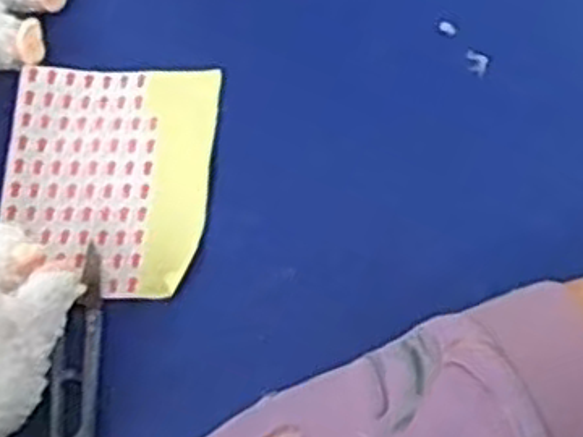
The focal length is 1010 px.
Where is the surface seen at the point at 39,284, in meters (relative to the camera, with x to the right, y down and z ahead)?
(-0.105, 0.028, 0.450)

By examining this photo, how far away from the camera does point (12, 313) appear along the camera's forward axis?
44.8 centimetres

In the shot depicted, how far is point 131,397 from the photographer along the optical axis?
47.1 centimetres

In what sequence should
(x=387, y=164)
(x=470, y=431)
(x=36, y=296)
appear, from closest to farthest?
1. (x=470, y=431)
2. (x=36, y=296)
3. (x=387, y=164)

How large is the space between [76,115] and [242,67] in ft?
0.28

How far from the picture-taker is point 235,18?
0.54m

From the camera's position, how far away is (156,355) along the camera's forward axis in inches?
18.82

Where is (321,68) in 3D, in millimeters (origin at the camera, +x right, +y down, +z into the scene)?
(16, -76, 520)

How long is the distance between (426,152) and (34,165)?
7.62 inches

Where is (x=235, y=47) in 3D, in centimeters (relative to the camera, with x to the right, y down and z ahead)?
(-2.8, -8.8, 53.3)

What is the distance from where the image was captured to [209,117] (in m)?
0.52

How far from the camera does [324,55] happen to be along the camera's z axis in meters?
0.52

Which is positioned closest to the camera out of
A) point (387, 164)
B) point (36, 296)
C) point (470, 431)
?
point (470, 431)

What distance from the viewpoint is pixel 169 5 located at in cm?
55.1

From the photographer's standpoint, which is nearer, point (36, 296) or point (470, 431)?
point (470, 431)

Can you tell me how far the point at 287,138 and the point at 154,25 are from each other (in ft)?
0.33

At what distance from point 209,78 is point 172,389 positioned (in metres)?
0.16

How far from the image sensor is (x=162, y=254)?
496 millimetres

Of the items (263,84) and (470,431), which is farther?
(263,84)

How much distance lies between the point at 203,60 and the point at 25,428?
0.20m

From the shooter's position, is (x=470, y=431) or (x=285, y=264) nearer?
(x=470, y=431)

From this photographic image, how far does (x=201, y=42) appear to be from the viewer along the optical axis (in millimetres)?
538

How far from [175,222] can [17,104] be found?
10.4 centimetres
